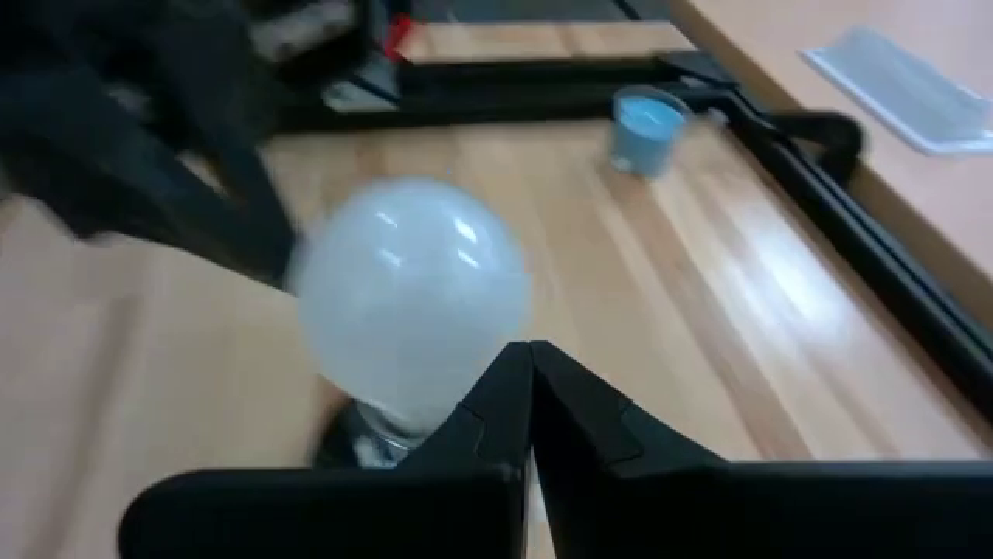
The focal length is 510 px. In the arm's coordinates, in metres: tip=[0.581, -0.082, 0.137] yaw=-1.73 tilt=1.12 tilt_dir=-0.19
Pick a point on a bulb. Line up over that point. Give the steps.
Bulb: pixel (411, 281)
Spot straight below the gripper: (495, 545)
Gap right in the picture ≈ -0.029 m
Gap up in the picture ≈ 0.017 m
Picture right, in the arm's axes = (cos(yaw), sin(yaw)) = (cos(-1.73), sin(-1.73)) = (-0.159, -0.987)
Picture up, in the arm's axes = (-sin(yaw), cos(yaw)) = (0.987, -0.159)
Move = gap right × picture right + gap up × picture up = -0.029 × (-0.159, -0.987) + 0.017 × (0.987, -0.159) = (0.021, 0.026) m
Goal = tip + move = (0.581, -0.082) + (0.021, 0.026) = (0.602, -0.056) m
Length of the move = √(0.021² + 0.026²) = 0.033 m
Lined up to begin with (within 0.02 m)? 0.033 ≥ 0.02, so no
